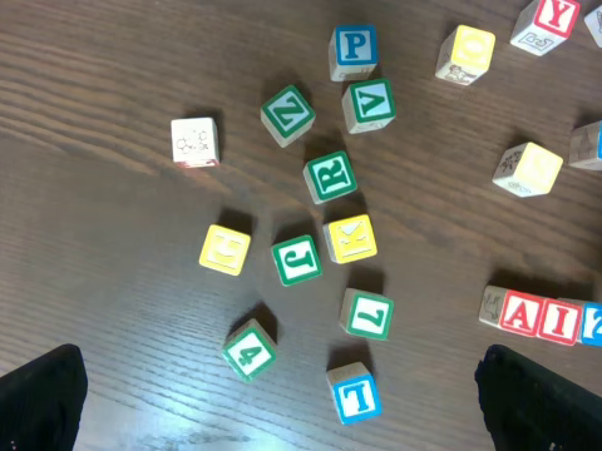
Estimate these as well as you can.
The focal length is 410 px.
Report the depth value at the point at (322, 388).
12.6 in or so.

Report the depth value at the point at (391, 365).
12.8 in or so.

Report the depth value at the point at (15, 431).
2.9 in or so.

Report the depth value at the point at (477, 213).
13.2 in or so.

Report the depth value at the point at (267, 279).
12.5 in or so.

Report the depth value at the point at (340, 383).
11.5 in or so.

